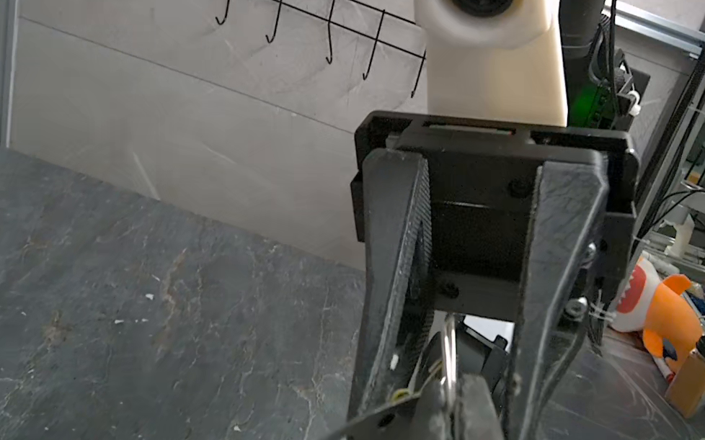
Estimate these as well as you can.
How far does the camera sit from the spot at pixel (507, 241)?
A) 0.08 m
B) 0.17 m
-> B
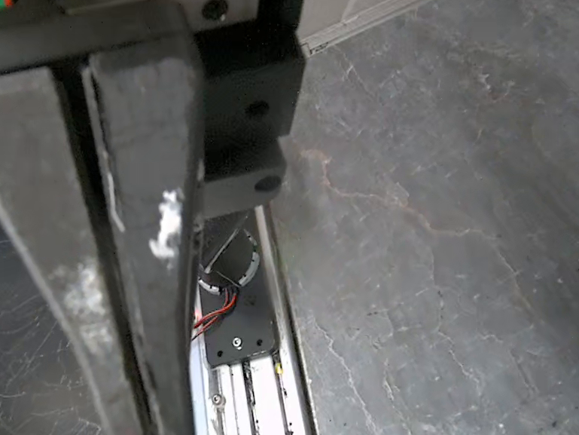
How far does the camera sit from the spot at pixel (482, 366)?
A) 0.42 m
B) 0.29 m
-> A
